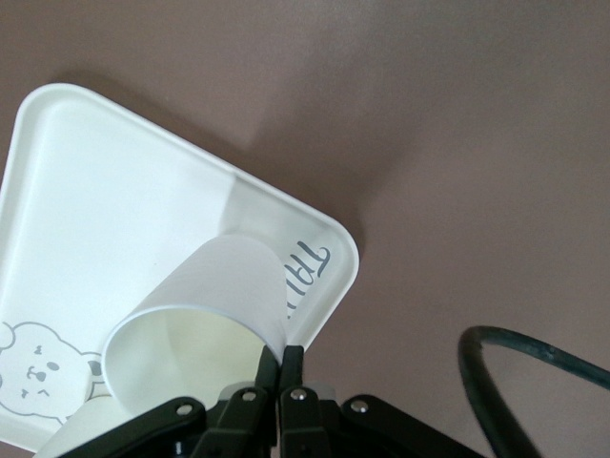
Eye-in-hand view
Operator: Estimate the true distance between point (x=72, y=405) and the tray at (x=86, y=219). Use centimetres. A rough figure will do. Return JSON.
Robot: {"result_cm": 17}
Operator: Tell me the distance from the viewpoint to point (x=432, y=93). Use centimetres. A rough figure will do. Return JSON.
Robot: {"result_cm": 21}
Operator: Is the tray at (x=86, y=219) at a shallower depth than the bear drawing at (x=39, y=374)? Return JSON.
Robot: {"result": true}
Operator: how about point (x=386, y=428), is it farther than 13 cm from the camera
Return JSON.
Robot: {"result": false}
Operator: 10 cm: is point (x=568, y=135) farther than that from the camera? Return JSON.
Robot: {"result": true}
